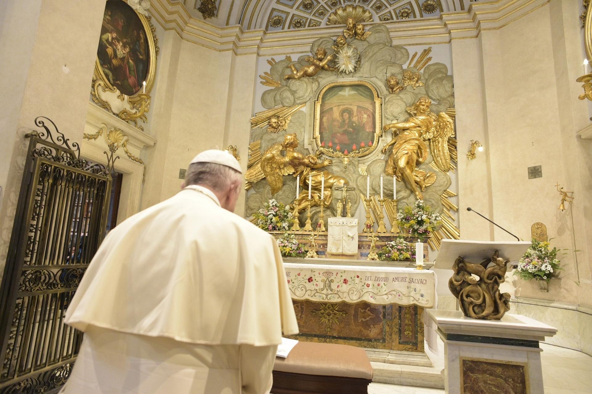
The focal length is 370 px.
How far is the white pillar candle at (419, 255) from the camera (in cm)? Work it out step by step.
Opposite edges: (419, 241), (419, 265)
Actual size ≈ 33.0 cm
Size in the image = 265 − 241 = 24 px
Distance from the camera = focal length × actual size / size in the image = 370 × 33.0 / 24 = 508.8 cm
